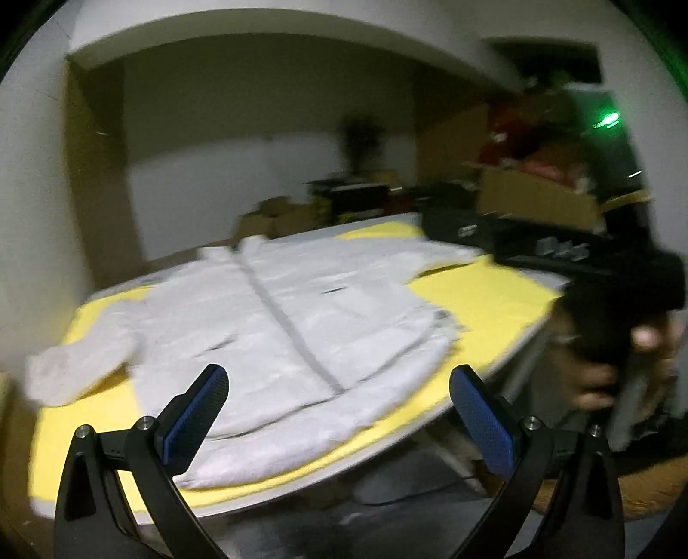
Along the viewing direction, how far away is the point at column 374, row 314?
Around 18.0 inches
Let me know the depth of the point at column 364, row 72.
Around 72.5 inches
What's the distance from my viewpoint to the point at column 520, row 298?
Around 20.8 inches
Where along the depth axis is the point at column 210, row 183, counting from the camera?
Around 69.6 inches
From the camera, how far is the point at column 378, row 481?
Around 15.4 inches
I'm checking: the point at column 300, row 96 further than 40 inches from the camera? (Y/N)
Y
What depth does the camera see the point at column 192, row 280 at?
Around 25.3 inches
